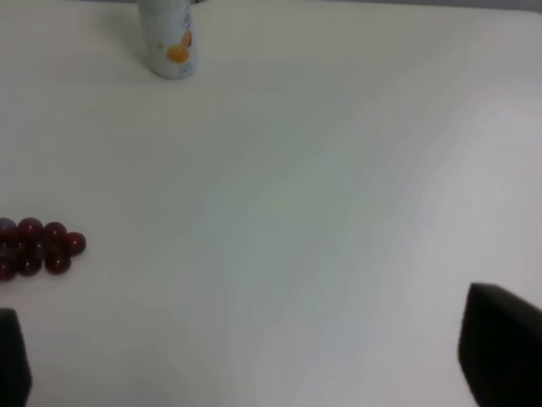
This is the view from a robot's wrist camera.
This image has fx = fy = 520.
### What margin of depth does pixel (202,22) have over pixel (309,290) in centimeters?
19.1 centimeters

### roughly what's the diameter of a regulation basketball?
About 24 cm.

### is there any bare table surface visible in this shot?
Yes, most of it.

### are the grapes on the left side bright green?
No, they're dark red.

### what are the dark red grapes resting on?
The grapes are on the white tabletop.

### Hey, which is nearer the camera, pixel (38,318) or pixel (443,48)?
pixel (38,318)

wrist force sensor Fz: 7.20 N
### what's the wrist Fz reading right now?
The wrist Fz reading is 7.20 N.

### As seen in the photo, which lies farther from the camera: pixel (518,236) or the point located at (170,43)?
the point located at (170,43)

### So how far away from us is pixel (121,110) in this picture in centimeters?
51.0 centimeters

